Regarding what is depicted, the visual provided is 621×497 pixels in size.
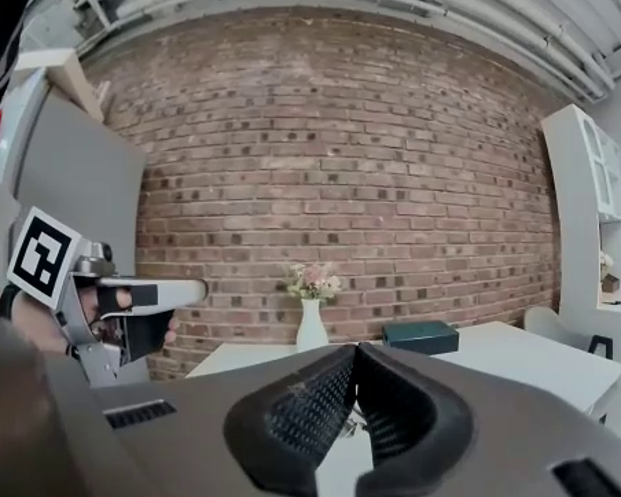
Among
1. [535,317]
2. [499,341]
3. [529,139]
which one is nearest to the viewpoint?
[499,341]

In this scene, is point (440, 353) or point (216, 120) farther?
point (216, 120)

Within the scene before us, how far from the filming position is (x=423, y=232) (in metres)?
0.798

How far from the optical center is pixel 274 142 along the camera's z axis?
0.837m

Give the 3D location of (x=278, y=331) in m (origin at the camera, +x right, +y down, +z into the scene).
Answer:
(-0.135, 0.331, 0.815)

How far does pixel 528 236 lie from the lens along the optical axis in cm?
76.8

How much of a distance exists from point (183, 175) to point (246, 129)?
339 mm

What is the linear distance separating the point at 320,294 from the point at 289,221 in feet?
1.052

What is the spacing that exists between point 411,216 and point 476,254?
0.389 m

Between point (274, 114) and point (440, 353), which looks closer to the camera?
point (440, 353)

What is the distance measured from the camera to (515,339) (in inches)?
20.65

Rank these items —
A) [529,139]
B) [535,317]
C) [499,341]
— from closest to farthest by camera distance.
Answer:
[499,341] → [535,317] → [529,139]

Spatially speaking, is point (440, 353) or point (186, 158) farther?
point (186, 158)

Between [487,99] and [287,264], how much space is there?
1.491 m

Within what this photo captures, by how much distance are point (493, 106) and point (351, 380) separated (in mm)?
1589

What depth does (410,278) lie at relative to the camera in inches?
31.30

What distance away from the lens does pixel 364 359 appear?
0.095 meters

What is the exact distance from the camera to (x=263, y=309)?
0.820 m

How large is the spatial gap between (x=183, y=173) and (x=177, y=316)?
2.002ft

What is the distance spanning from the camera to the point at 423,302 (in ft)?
2.590

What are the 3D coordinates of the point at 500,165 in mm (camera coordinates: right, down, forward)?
(1017, -463, 787)

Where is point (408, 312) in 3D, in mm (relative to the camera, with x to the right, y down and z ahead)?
(406, 277, 791)

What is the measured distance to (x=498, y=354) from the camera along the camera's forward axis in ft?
1.557
